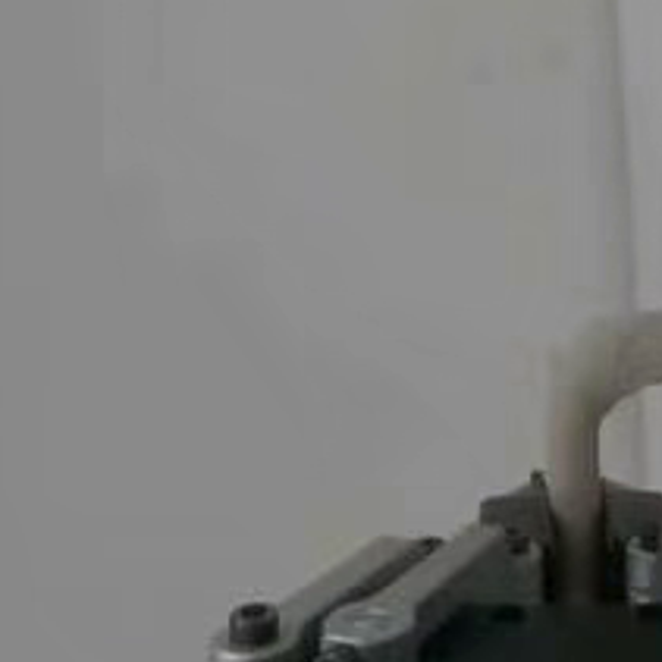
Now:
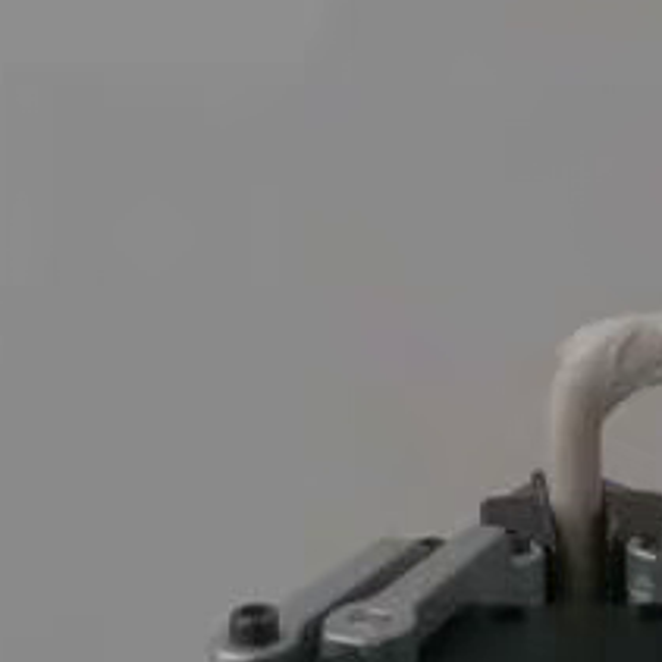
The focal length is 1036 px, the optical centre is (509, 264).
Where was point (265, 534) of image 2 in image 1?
out of view
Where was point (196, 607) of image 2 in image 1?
out of view
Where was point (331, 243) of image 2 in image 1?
out of view
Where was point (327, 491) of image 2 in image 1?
out of view
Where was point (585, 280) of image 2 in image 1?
out of view
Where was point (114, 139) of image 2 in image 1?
out of view
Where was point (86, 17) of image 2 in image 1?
out of view
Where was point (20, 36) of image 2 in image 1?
out of view
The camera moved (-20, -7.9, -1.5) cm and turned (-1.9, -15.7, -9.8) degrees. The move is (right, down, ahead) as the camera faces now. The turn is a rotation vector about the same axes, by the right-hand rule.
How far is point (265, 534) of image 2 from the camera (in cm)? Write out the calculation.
In image 1: out of view, so can't triangulate
Depth by eye: about 50.8 cm
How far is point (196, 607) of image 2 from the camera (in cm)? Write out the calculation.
In image 1: out of view, so can't triangulate
Depth by eye: about 51.2 cm
